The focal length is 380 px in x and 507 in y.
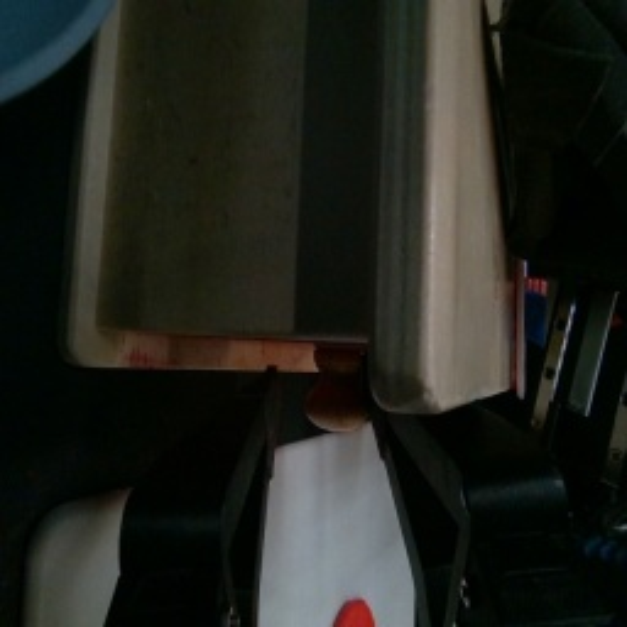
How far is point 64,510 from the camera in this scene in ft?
0.376

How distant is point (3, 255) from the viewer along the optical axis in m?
0.103

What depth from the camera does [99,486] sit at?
126 mm

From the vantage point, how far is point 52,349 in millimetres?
113

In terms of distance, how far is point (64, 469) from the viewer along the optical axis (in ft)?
0.383

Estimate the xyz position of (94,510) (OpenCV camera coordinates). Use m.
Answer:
(-0.069, 0.046, 0.119)

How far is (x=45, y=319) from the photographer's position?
111mm

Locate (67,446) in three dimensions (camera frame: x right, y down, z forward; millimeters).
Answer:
(-76, 31, 117)

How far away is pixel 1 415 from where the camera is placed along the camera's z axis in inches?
4.09

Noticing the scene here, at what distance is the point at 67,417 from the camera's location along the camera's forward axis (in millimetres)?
117

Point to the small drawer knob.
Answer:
(334, 393)
